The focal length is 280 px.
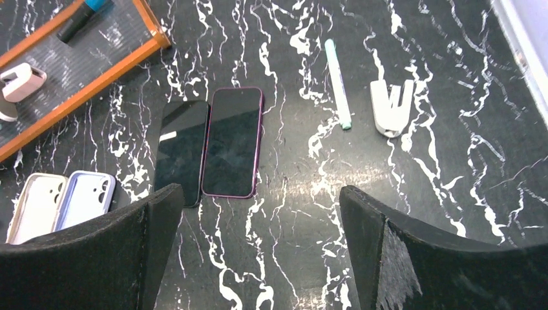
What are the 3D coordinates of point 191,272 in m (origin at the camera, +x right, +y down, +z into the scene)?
(-0.102, 0.142, 0.344)

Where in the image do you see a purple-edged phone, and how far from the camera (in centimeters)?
[231,143], 36.3 centimeters

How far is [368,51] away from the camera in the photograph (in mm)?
360

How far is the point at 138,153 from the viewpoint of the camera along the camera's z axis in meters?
0.401

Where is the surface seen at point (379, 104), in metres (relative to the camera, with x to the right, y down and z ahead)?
(0.119, -0.060, 0.317)

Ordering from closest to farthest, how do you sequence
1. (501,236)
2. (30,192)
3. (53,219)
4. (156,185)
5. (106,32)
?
(501,236) → (156,185) → (53,219) → (30,192) → (106,32)

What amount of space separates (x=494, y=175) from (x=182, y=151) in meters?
0.369

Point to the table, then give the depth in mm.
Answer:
(310, 194), 334 mm

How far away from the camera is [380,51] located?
1.169ft

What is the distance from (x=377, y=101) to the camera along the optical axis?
1.046ft

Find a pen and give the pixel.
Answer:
(338, 83)

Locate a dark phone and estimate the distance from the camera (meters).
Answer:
(180, 152), 0.377 meters

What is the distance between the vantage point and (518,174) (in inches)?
11.48

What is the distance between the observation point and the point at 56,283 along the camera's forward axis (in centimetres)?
6.3

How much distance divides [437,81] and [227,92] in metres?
0.264

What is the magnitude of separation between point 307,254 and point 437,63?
27.7 centimetres

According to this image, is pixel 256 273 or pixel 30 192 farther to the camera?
pixel 30 192

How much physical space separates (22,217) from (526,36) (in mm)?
717

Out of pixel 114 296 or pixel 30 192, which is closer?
pixel 114 296

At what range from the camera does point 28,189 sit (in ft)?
1.407

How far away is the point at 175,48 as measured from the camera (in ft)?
1.412
